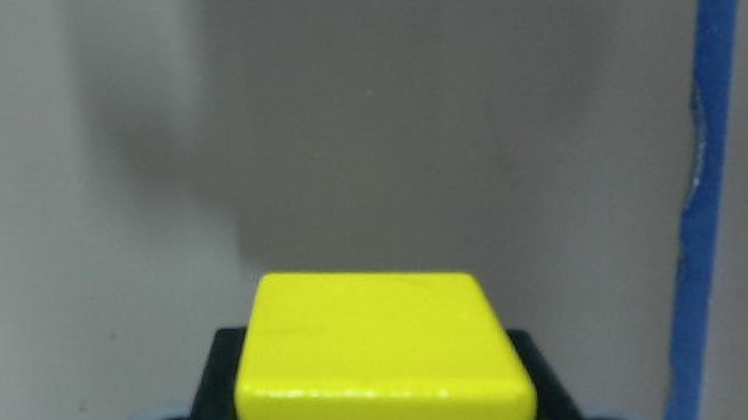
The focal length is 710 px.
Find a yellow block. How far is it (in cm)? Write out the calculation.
Location: (384, 390)
Opposite edges: (236, 390), (533, 390)
Span in pixels = 533 - 236 = 297 px
Physical span ≈ 4.9 cm
Depth = focal length · physical span / span in pixels = 710 · 4.9 / 297 = 11.7 cm
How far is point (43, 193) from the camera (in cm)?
19.3
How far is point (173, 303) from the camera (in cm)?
20.0
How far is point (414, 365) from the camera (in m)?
0.122
